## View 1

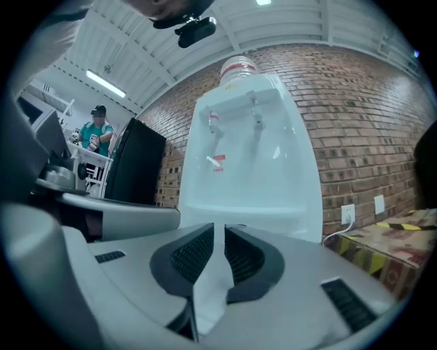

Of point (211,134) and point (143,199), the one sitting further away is point (143,199).
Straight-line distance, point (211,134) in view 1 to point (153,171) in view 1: 81.3 cm.
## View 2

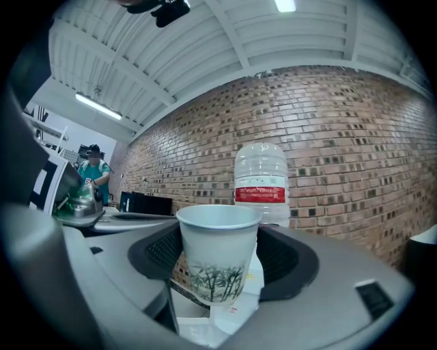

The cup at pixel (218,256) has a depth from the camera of 6.0 cm.
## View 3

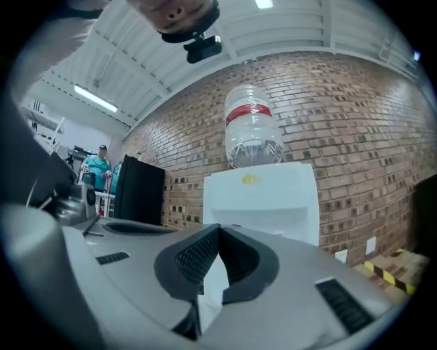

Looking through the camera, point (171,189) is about 87.7 cm away.
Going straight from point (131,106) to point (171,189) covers 283.5 cm.
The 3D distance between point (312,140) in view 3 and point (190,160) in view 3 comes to 89.8 cm.
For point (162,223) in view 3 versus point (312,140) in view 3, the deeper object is point (162,223) in view 3.
